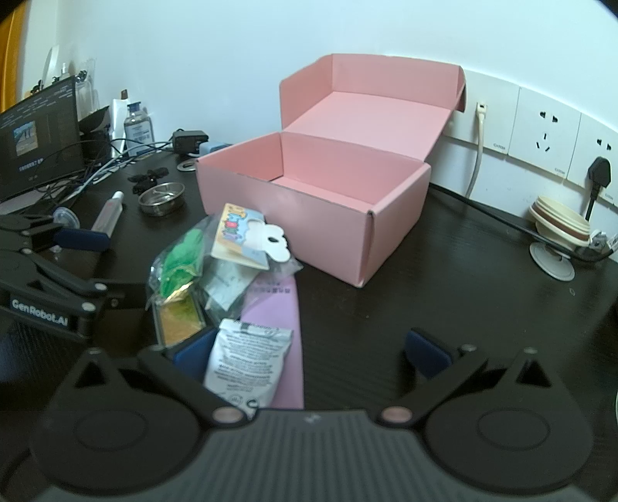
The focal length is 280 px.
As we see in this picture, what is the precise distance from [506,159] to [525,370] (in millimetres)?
309

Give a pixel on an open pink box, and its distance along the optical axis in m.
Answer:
(309, 209), 0.181 m

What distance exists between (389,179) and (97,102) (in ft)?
3.24

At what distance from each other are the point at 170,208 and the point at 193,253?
148mm

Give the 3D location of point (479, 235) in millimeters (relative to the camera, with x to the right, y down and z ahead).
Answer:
(168, -28, 249)

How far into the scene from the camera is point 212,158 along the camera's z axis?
0.809 feet

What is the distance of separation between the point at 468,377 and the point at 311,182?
0.917ft

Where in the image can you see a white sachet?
(247, 363)

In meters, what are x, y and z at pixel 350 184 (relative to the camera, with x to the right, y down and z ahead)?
(0.040, -0.080, 0.285)

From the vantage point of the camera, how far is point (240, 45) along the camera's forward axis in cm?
35.8

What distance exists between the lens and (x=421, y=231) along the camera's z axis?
251 mm

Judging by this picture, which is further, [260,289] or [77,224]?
[77,224]

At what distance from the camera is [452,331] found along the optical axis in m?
0.16

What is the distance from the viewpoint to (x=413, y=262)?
0.706 feet

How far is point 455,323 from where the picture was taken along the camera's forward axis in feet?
0.55

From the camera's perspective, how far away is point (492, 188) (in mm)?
300

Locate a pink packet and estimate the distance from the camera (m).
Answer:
[272,309], 0.161 m

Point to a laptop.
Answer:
(39,135)

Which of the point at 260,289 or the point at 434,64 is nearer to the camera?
the point at 260,289

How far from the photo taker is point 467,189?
0.998 feet

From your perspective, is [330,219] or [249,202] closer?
[330,219]
